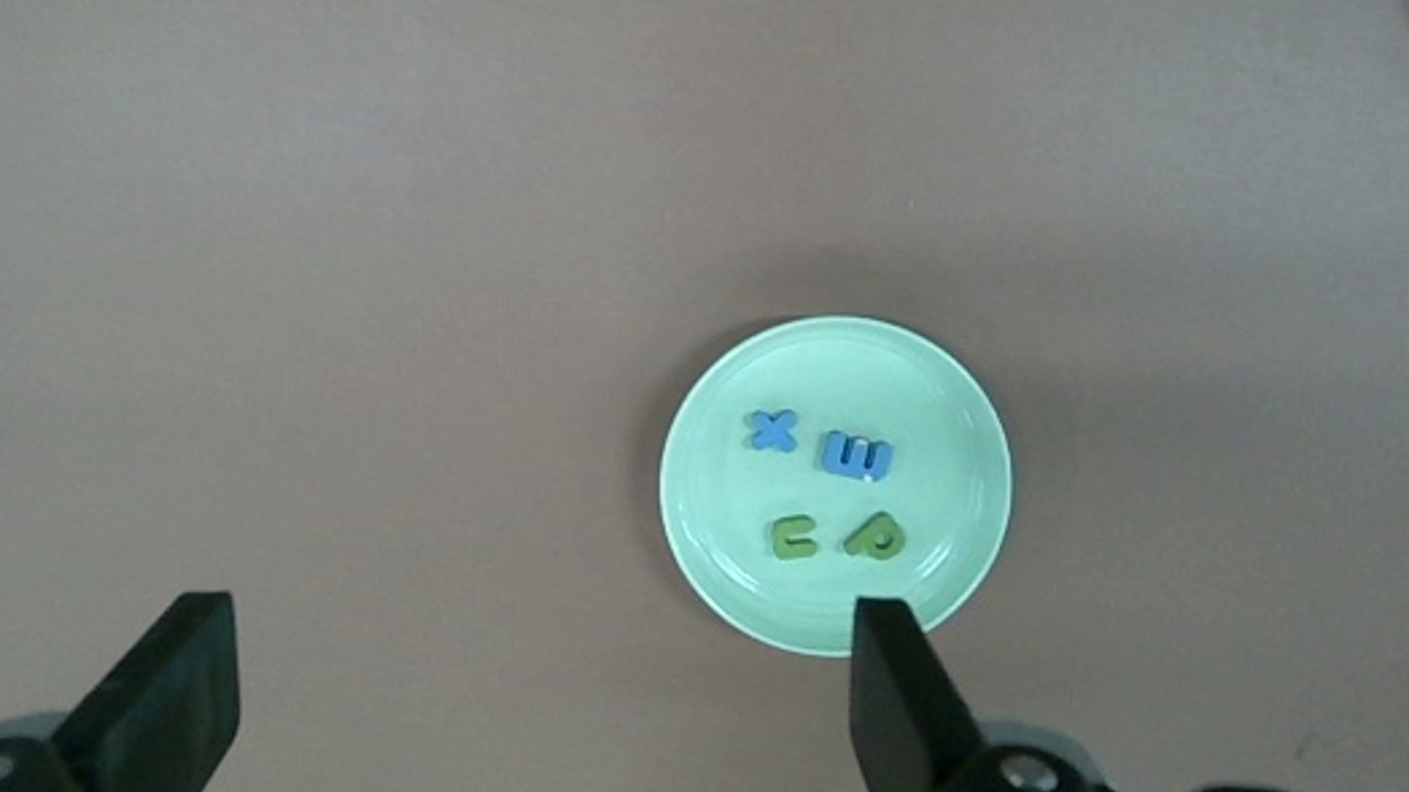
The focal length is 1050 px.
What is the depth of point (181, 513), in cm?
63.6
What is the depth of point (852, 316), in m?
0.614
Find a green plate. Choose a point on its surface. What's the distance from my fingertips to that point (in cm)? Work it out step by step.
Where the fingertips would meet: at (543, 656), depth ≈ 16.4 cm
Green plate: at (874, 491), depth ≈ 61.7 cm
Forward = object depth - fingertip depth = 61.7 - 16.4 = 45.3 cm
Right of the fingertips ≈ 16.7 cm
Down from the fingertips ≈ 7.3 cm
Straight-line distance = √(forward² + right² + down²) = √(45.3² + 16.7² + 7.3²) = 48.8 cm
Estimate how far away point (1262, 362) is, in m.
0.609
